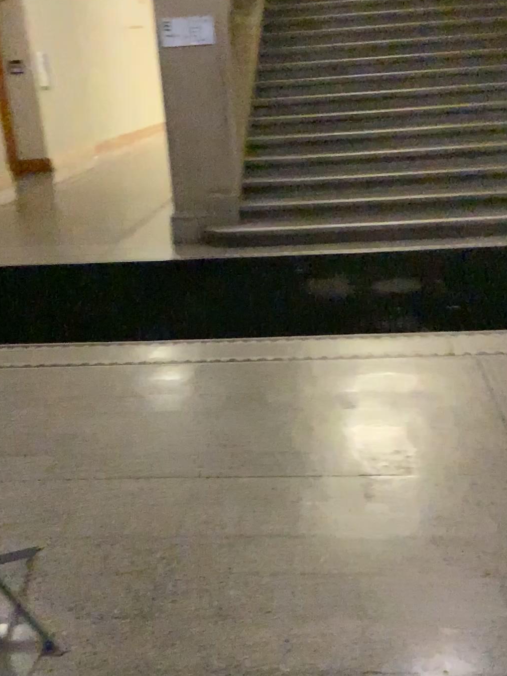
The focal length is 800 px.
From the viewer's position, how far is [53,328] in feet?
15.8

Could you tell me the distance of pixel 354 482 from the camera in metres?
2.86

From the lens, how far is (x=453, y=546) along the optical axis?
8.01ft

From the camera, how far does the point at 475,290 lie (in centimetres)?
489

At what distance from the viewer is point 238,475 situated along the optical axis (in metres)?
2.98

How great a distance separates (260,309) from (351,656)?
3043 mm

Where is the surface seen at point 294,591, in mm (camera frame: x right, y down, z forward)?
(119, 733, 2288)

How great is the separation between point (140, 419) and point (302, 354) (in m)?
1.02

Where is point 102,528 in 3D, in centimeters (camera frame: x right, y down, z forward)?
(-51, 64, 268)

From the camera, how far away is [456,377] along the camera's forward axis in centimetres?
369

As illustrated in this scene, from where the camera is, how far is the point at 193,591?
7.63ft

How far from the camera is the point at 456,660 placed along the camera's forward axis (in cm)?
198

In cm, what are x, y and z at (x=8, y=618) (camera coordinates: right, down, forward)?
(-69, 79, 224)

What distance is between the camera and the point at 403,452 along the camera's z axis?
120 inches
